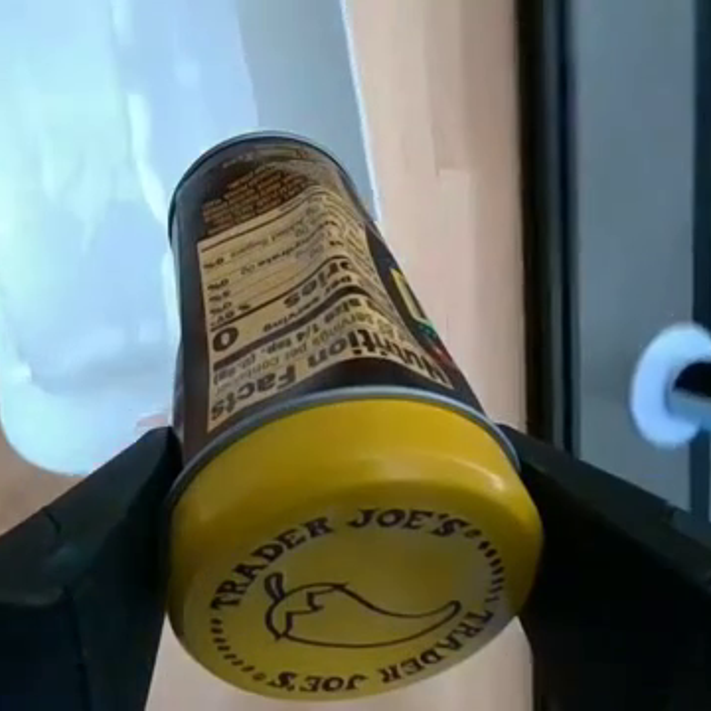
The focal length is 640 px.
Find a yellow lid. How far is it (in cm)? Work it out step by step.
Position in the image: (356, 536)
Opposite edges: (170, 549), (538, 549)
Size in pixels = 538 − 170 = 368 px
True size ≈ 4.4 cm
Depth = focal length × true size ÷ size in pixels = 640 × 4.4 ÷ 368 = 7.7 cm
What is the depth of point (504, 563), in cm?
7.7
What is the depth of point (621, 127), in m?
0.347
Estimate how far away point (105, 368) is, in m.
0.274
